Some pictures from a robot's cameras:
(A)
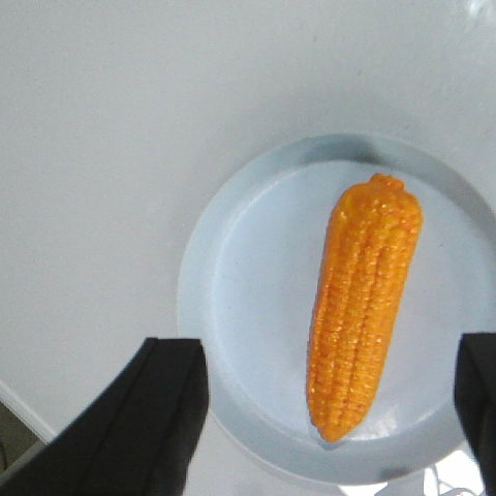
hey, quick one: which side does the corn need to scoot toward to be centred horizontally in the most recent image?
left
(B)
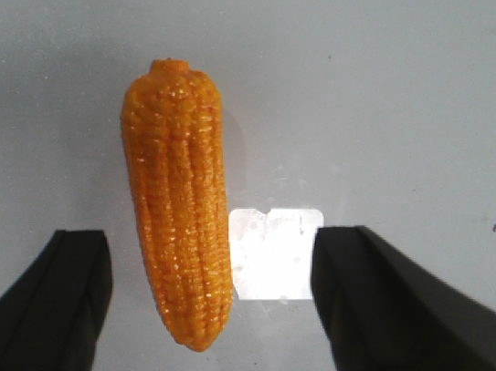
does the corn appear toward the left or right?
left
